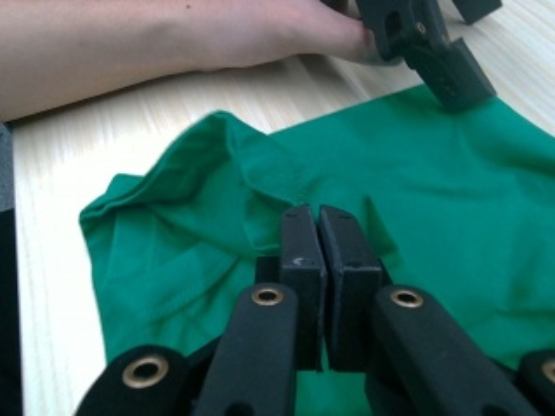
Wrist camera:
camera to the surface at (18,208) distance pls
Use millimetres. ~201 mm
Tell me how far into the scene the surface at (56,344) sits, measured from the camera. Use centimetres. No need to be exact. ~16 cm
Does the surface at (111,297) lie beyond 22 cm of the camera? no
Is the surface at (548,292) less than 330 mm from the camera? yes
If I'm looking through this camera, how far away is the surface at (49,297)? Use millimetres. ~172 mm
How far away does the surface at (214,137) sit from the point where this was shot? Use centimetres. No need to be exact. ~17 cm
